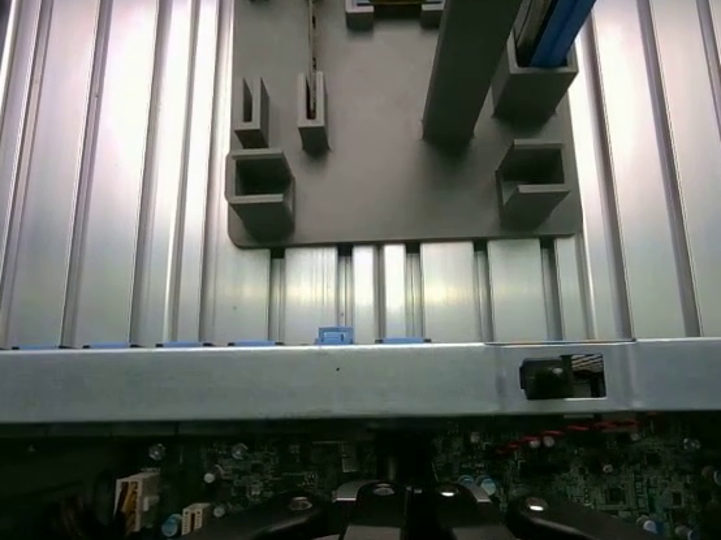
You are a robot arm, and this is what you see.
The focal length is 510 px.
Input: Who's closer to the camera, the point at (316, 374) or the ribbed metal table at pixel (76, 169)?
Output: The point at (316, 374).
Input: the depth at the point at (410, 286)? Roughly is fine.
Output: About 12 in.
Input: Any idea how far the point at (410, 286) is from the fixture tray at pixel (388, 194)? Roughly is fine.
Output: About 2 in.
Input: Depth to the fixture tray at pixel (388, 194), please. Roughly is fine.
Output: About 12 in.
